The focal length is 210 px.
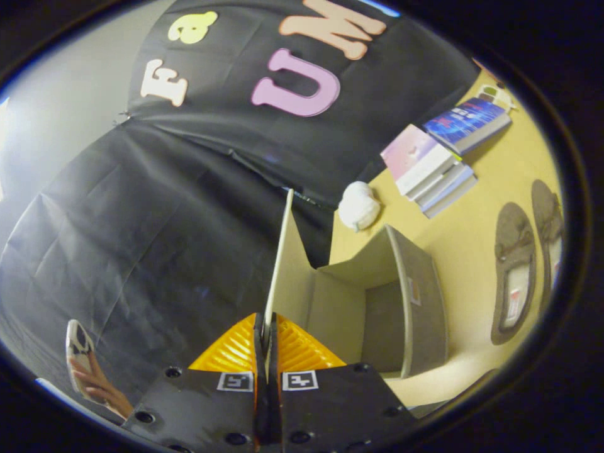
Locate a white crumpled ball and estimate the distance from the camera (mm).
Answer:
(358, 206), 604 mm

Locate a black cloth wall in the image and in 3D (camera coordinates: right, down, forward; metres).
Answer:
(162, 207), at (-0.482, -0.081, 0.598)

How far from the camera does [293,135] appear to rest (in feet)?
2.646

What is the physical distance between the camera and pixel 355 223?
622mm

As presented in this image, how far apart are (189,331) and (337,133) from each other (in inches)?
38.24

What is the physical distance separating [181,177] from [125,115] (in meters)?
0.727

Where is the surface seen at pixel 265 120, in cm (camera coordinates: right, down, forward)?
(-13.2, -51.7, 75.8)

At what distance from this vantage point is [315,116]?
2.357ft

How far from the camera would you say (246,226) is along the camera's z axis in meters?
0.755

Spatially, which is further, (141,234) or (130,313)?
(141,234)

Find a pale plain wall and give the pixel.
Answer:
[67,82]

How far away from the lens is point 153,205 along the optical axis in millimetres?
582

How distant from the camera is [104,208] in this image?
45.8 centimetres

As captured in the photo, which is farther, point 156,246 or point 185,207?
point 185,207

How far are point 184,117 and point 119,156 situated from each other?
377 millimetres

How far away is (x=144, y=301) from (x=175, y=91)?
3.288ft

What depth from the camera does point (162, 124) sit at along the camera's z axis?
765 mm

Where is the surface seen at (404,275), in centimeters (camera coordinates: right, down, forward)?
(12.6, 6.4, 22.1)

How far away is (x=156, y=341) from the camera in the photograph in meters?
0.377
